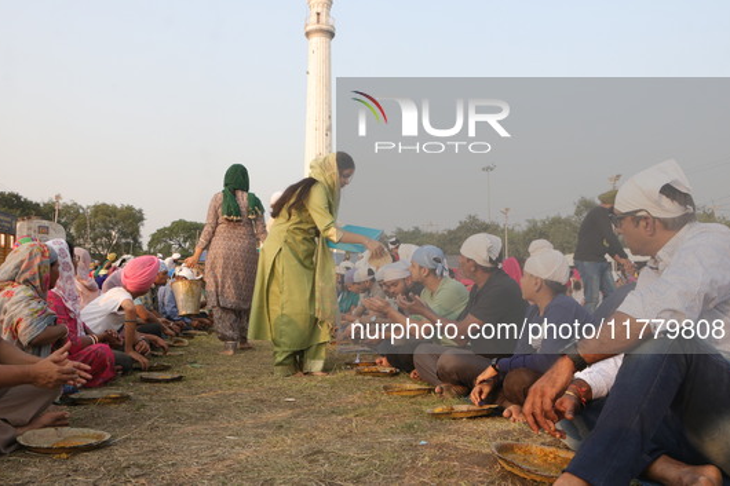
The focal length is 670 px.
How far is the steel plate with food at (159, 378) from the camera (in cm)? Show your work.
Opposite edges: (139, 377), (184, 377)
Real size ≈ 33.2 cm
Apparent size = 184 − 139 = 45 px
Depth = focal length × real size / apparent size = 670 × 33.2 / 45 = 494.3 cm
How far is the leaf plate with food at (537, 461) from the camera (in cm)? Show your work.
Opposite edges: (493, 446), (564, 469)
Real size ≈ 28.7 cm
Apparent size = √((564 − 493)² + (469 − 446)²) = 75 px
Depth = focal length × real size / apparent size = 670 × 28.7 / 75 = 256.4 cm
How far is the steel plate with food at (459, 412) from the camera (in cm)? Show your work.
Opposite edges: (426, 411), (499, 411)
Real size ≈ 37.2 cm
Apparent size = 499 − 426 = 73 px
Depth = focal length × real size / apparent size = 670 × 37.2 / 73 = 341.4 cm
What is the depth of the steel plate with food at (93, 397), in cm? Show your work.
Opposite edges: (65, 398), (130, 395)
Real size ≈ 39.7 cm
Apparent size = √((130 − 65)² + (398 − 395)²) = 65 px
Depth = focal length × real size / apparent size = 670 × 39.7 / 65 = 409.2 cm
